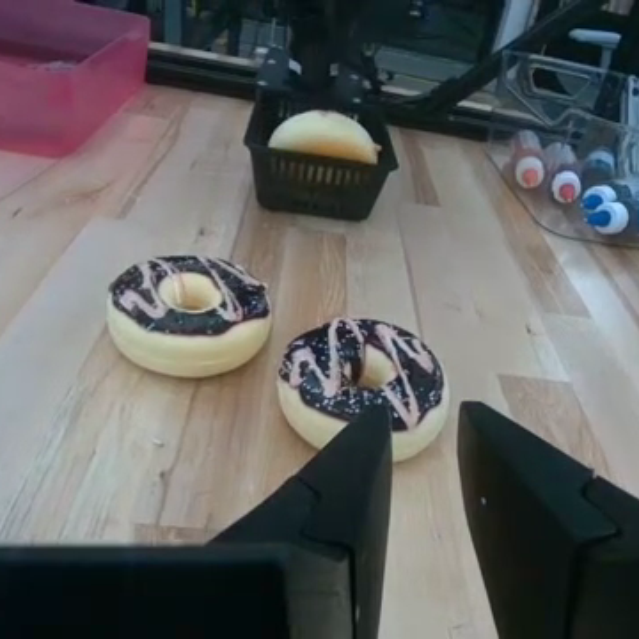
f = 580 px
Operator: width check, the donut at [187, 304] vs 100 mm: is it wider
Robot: no
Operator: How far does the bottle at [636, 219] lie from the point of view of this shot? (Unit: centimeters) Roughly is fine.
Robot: 52 cm
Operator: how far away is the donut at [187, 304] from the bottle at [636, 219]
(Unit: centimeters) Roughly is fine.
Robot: 41 cm
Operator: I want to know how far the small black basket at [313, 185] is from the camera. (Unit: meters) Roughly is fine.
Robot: 0.43 m
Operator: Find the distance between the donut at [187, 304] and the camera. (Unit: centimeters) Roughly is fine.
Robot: 30 cm
